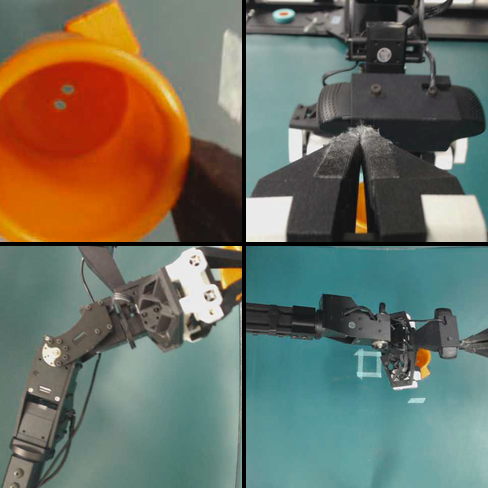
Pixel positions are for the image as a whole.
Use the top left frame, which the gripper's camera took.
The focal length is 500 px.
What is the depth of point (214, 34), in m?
0.229
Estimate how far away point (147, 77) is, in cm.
11.3
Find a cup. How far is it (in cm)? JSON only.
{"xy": [73, 152], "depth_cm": 16.9}
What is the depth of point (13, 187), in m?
0.144
